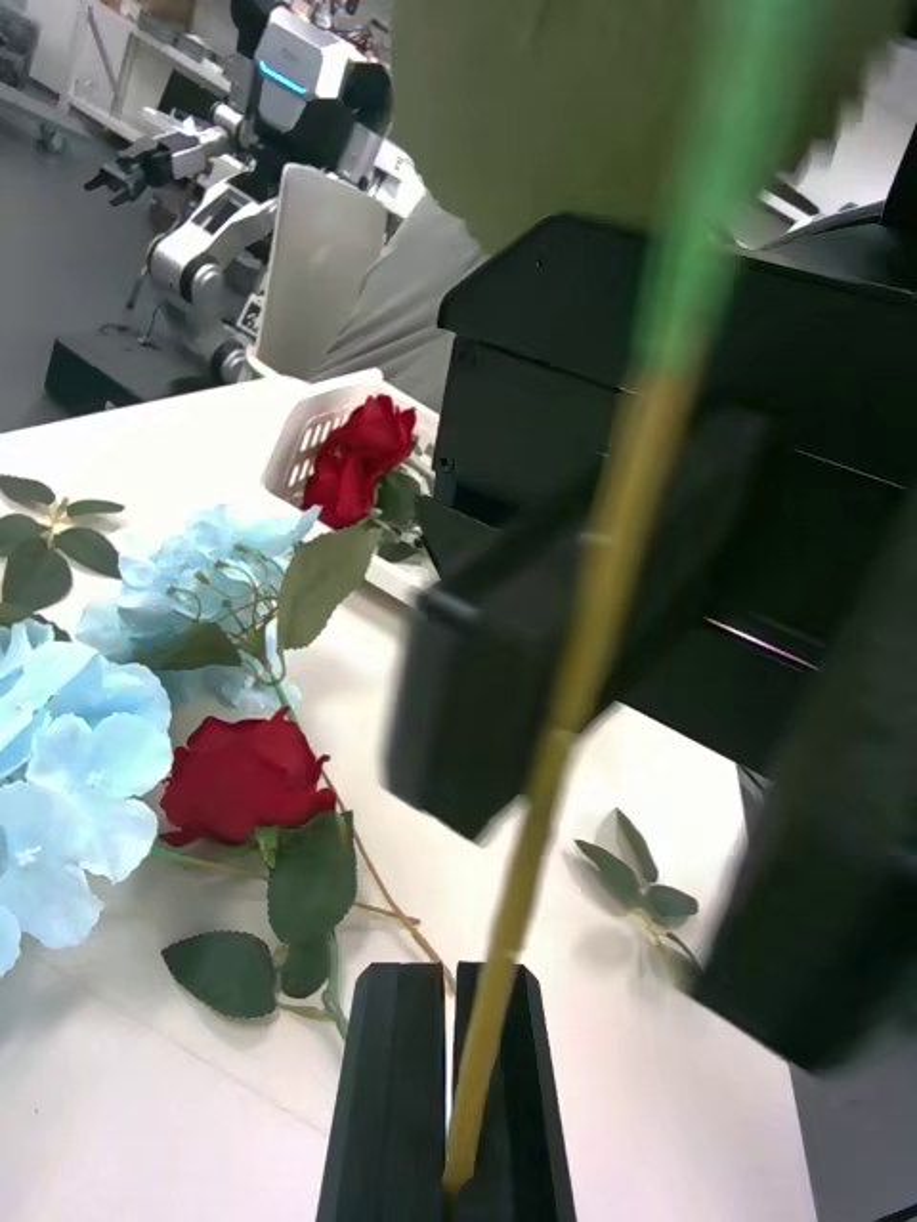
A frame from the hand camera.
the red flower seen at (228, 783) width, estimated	7.6 centimeters
